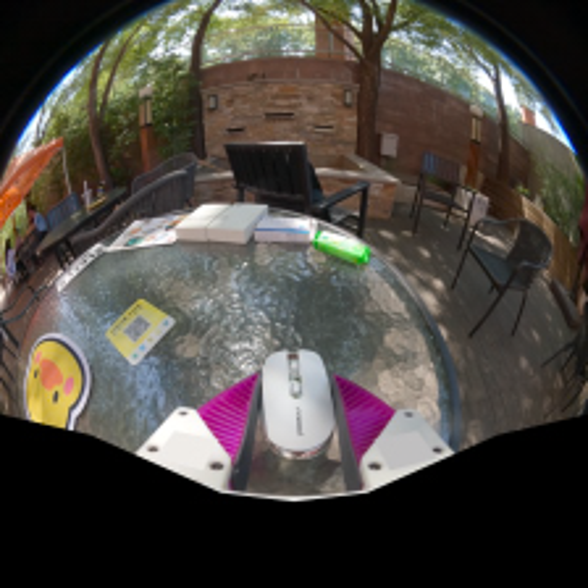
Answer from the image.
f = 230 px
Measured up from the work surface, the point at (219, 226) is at one inch.
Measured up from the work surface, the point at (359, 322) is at zero inches.
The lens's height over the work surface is eight inches.
